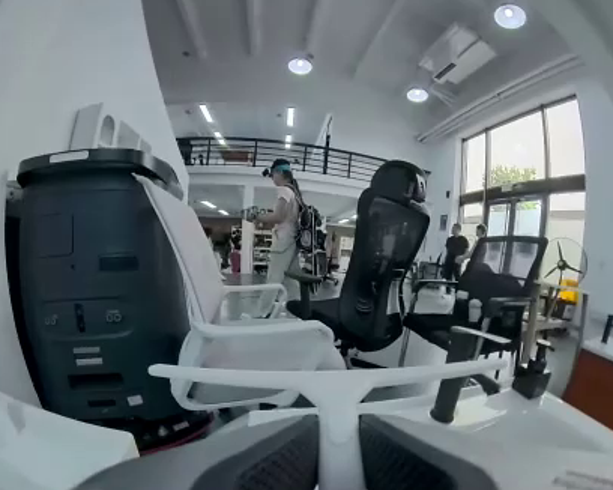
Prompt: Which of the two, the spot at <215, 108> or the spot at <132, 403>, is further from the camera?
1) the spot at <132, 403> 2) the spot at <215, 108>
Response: 2)

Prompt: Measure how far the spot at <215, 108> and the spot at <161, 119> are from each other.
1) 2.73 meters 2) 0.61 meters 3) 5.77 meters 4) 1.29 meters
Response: 1)

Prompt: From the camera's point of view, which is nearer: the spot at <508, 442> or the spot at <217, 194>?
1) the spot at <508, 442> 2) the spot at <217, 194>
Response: 1)

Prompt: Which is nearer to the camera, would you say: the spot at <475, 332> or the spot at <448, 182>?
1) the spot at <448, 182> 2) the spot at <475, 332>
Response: 2)

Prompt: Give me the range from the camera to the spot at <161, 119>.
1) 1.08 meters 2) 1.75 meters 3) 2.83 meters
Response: 3)

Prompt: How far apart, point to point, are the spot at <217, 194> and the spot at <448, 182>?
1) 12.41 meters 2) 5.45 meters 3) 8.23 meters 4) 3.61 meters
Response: 2)

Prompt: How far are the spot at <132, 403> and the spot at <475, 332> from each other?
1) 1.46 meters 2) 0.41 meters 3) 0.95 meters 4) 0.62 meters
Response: 3)

